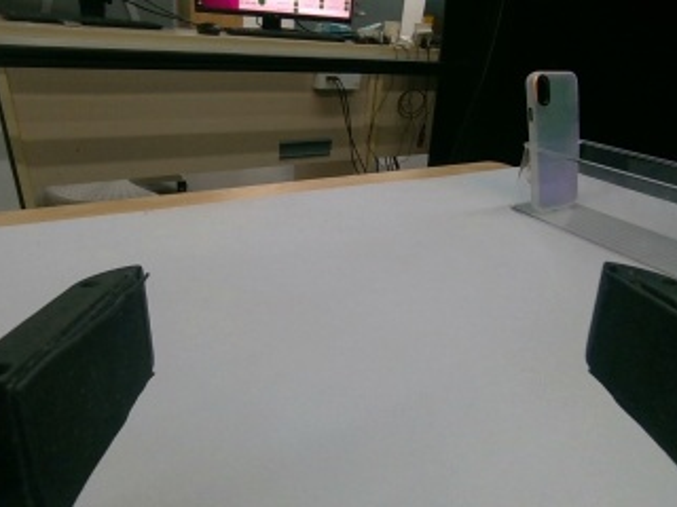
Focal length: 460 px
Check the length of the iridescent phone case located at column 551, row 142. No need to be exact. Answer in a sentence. Judging from the image, the iridescent phone case located at column 551, row 142 is about 0.14 meters long.
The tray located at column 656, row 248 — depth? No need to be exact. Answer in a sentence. In camera coordinates, the tray located at column 656, row 248 has a depth of 0.41 meters.
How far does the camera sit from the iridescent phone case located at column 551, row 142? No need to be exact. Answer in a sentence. The image puts the iridescent phone case located at column 551, row 142 at a depth of 0.49 meters.
